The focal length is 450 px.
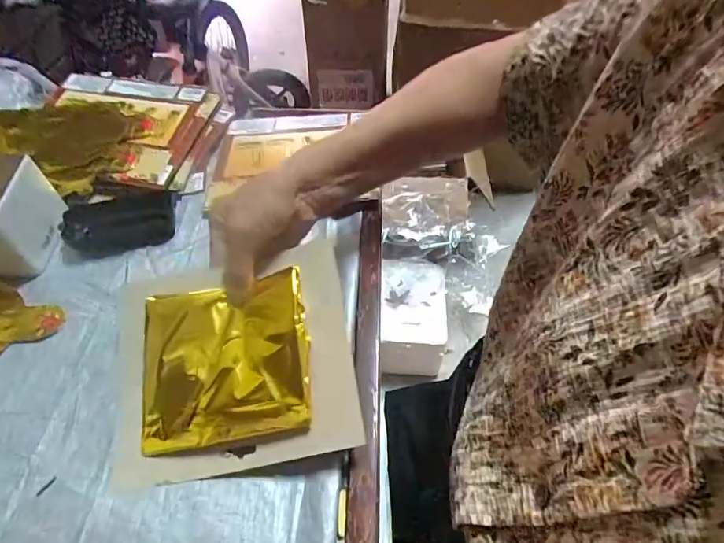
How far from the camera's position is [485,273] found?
4.365 feet

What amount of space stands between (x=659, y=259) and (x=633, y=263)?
0.51 inches

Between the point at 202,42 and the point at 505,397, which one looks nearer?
the point at 505,397

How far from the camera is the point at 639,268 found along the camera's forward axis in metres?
0.218

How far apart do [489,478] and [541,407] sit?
7.2 cm

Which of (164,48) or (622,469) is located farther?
(164,48)

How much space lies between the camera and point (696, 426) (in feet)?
0.541

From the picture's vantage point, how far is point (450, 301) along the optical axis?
128.0 cm

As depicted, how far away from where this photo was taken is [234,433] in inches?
13.10

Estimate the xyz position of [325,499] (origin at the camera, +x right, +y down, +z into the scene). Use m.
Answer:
(-0.026, 0.159, 0.317)

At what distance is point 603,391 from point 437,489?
1.226 ft

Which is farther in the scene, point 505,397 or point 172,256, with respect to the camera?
point 172,256

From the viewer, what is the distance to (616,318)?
0.222 m

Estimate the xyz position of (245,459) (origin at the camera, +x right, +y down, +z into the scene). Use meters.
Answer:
(-0.085, 0.138, 0.333)

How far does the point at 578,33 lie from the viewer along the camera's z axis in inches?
12.17

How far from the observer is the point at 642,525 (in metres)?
0.187

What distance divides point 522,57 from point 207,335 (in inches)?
13.41

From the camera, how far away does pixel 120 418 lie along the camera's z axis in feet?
1.187

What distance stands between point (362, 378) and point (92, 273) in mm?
297

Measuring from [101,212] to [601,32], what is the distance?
488mm

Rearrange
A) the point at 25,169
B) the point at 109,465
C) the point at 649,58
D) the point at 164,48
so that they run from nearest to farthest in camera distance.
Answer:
1. the point at 649,58
2. the point at 109,465
3. the point at 25,169
4. the point at 164,48

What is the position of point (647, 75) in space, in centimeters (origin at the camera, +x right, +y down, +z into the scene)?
(15.2, -10.5, 24.1)

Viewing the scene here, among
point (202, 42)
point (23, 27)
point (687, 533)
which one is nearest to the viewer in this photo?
point (687, 533)
